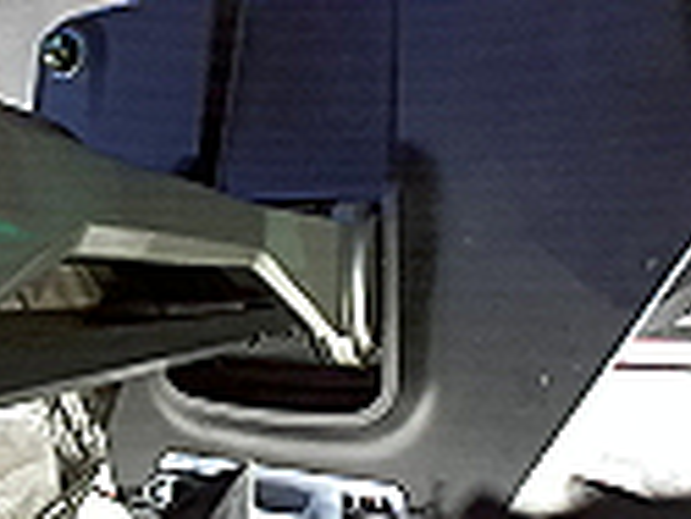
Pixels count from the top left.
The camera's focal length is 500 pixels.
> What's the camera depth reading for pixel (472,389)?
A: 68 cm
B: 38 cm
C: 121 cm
B: 38 cm
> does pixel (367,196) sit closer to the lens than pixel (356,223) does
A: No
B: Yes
A: No
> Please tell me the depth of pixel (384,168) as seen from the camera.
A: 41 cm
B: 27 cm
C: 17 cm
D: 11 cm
A: 41 cm
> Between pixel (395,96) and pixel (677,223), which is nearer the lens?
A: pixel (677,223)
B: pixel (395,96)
A: pixel (677,223)
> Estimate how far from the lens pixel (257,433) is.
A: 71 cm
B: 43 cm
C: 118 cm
B: 43 cm
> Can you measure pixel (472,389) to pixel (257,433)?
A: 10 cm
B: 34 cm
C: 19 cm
C: 19 cm
